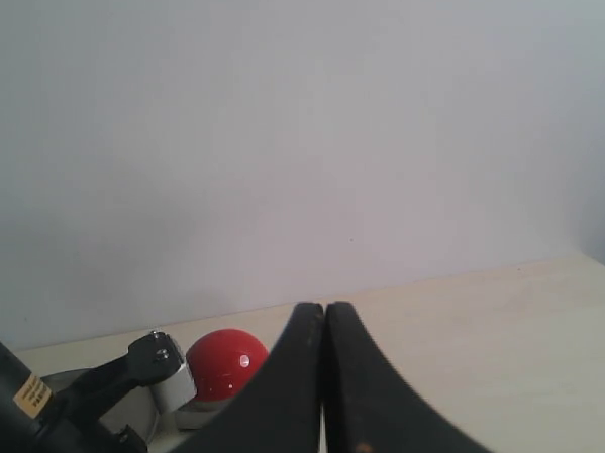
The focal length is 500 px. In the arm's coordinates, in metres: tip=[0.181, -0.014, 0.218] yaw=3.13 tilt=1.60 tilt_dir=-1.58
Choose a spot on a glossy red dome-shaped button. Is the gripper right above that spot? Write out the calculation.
Glossy red dome-shaped button: at (227, 364)
Spot straight below the gripper: below the picture
Gap right in the picture ≈ -0.119 m
Gap up in the picture ≈ 0.296 m
Picture right, in the arm's axes = (cos(yaw), sin(yaw)) = (cos(3.13), sin(3.13)) = (-1.000, 0.012)
Picture up, in the arm's axes = (-sin(yaw), cos(yaw)) = (-0.012, -1.000)
Move = gap right · picture right + gap up · picture up = -0.119 · (-1.000, 0.012) + 0.296 · (-0.012, -1.000) = (0.115, -0.297) m
Target = tip + move = (0.181, -0.014) + (0.115, -0.297) = (0.296, -0.311) m
Distance to move = √(0.115² + (-0.297)²) = 0.318 m
Lined up (within 0.02 m)? 0.318 ≥ 0.02, so no
